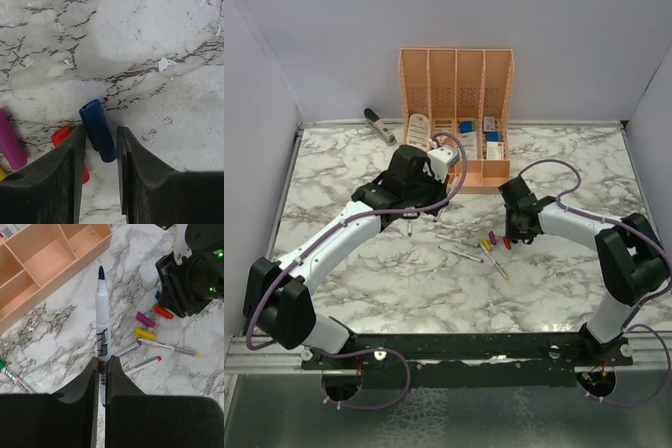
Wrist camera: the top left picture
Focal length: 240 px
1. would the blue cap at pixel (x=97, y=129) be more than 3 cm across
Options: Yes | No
No
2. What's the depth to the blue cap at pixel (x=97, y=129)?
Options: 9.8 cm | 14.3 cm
14.3 cm
